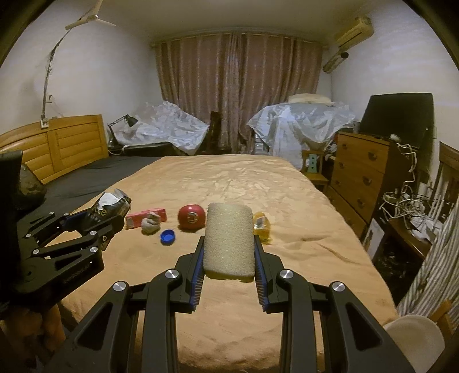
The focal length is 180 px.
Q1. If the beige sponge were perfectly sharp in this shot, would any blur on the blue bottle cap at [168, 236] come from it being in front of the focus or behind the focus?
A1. behind the focus

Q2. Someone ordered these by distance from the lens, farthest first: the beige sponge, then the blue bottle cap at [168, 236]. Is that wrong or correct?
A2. wrong

